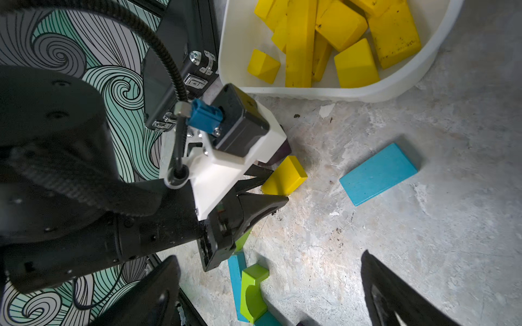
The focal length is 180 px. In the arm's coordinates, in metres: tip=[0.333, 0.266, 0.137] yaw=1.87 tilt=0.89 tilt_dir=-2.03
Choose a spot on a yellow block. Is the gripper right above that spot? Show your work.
Yellow block: at (284, 175)
Where the gripper would land: (351, 223)
Gap right in the picture ~ -0.059 m
Gap up in the picture ~ 0.047 m
Picture right, in the arm's axes = (cos(yaw), sin(yaw)) = (cos(1.87), sin(1.87)) = (-0.295, 0.956)
Picture up, in the arm's axes = (-sin(yaw), cos(yaw)) = (-0.956, -0.295)
Move = gap right * picture right + gap up * picture up = -0.059 * (-0.295, 0.956) + 0.047 * (-0.956, -0.295) = (-0.028, -0.070) m
Target = tip + move = (0.333, 0.266) + (-0.028, -0.070) = (0.305, 0.196) m
Distance to move = sqrt((-0.028)**2 + (-0.070)**2) = 0.075 m
Lined up (within 0.02 m)? 0.075 >= 0.02, so no
